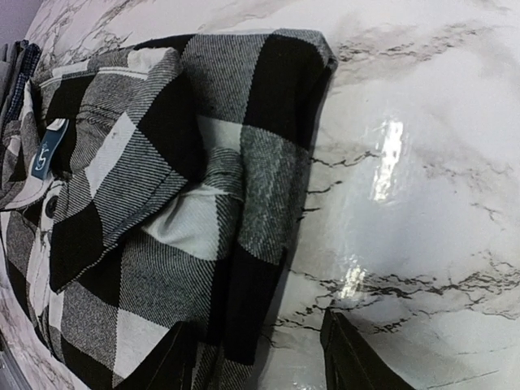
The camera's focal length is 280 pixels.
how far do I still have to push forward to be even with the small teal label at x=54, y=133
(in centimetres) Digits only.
6.8

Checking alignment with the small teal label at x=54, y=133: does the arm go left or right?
left

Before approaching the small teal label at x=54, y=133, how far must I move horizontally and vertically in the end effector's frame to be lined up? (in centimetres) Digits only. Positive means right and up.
[-11.1, 6.2]

